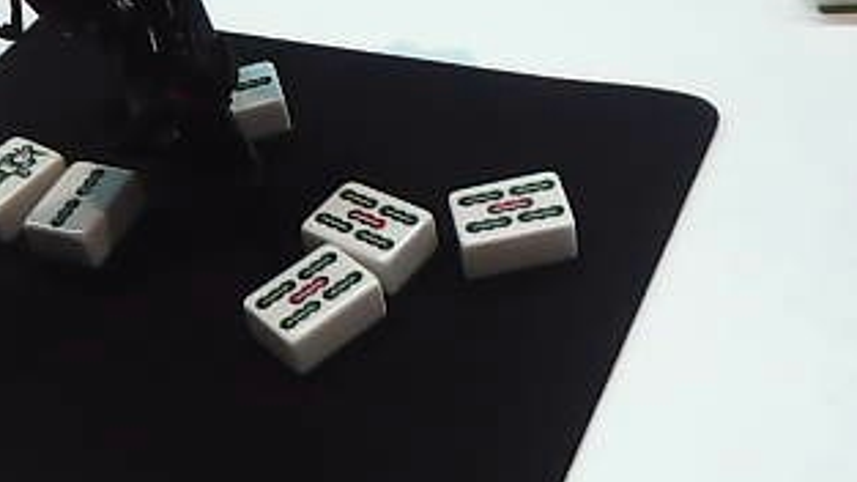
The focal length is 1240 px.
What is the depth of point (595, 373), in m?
0.444
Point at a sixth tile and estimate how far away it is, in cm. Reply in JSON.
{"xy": [261, 102], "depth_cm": 55.3}
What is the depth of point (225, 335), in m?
0.488
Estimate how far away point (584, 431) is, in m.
0.428
